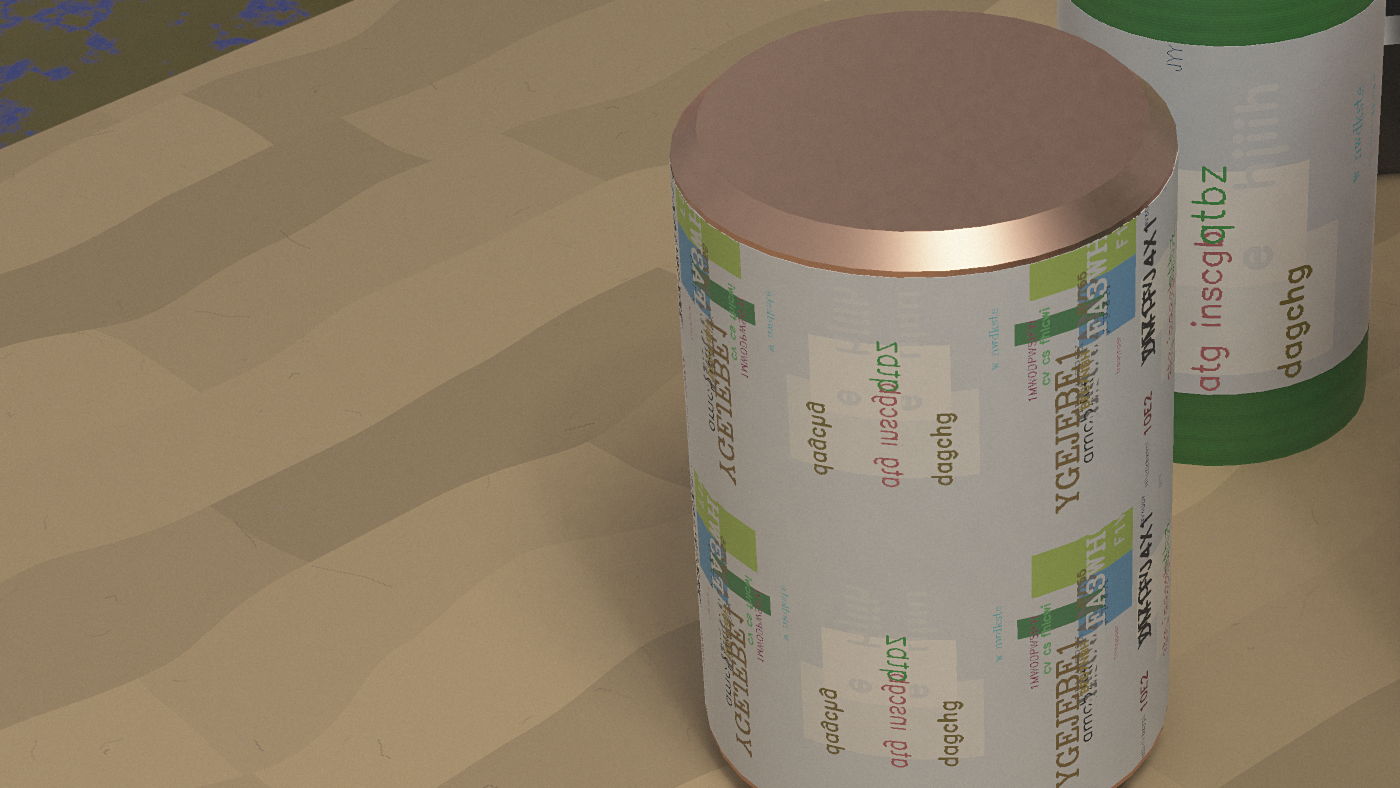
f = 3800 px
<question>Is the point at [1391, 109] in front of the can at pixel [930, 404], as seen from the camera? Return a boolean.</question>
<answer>false</answer>
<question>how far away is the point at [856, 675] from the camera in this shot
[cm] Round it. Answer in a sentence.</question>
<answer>The depth of the point at [856, 675] is 56 centimetres.</answer>
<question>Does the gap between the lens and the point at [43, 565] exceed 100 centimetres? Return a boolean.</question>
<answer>false</answer>
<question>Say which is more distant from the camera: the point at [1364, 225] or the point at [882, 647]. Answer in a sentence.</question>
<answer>Measured from the camera, the farther of the point at [1364, 225] and the point at [882, 647] is the point at [1364, 225].</answer>
